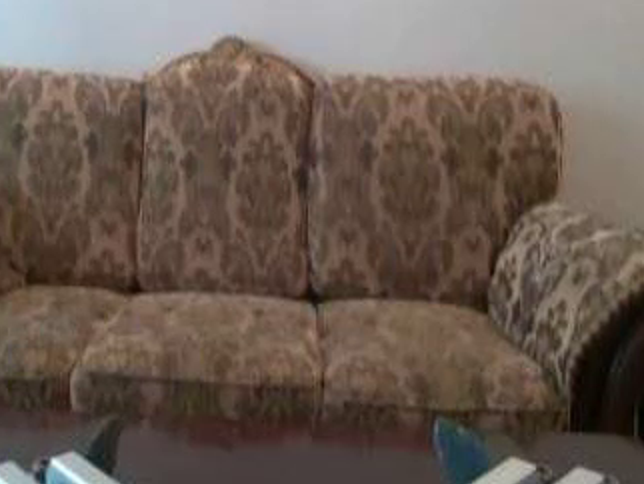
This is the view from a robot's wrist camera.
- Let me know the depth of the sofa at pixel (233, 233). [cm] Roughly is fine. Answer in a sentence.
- In this image, the depth of the sofa at pixel (233, 233) is roughly 194 cm.
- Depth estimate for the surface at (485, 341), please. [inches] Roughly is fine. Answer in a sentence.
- In camera coordinates, the surface at (485, 341) has a depth of 65 in.
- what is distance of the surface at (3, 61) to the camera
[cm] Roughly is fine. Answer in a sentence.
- The camera is separated from the surface at (3, 61) by 218 cm.
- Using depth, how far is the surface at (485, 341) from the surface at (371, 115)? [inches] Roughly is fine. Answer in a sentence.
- From the surface at (485, 341) to the surface at (371, 115) it is 25 in.
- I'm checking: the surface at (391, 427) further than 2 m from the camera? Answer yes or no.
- no
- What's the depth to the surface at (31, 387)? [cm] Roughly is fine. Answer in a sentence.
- The distance between the lens and the surface at (31, 387) is 135 cm.
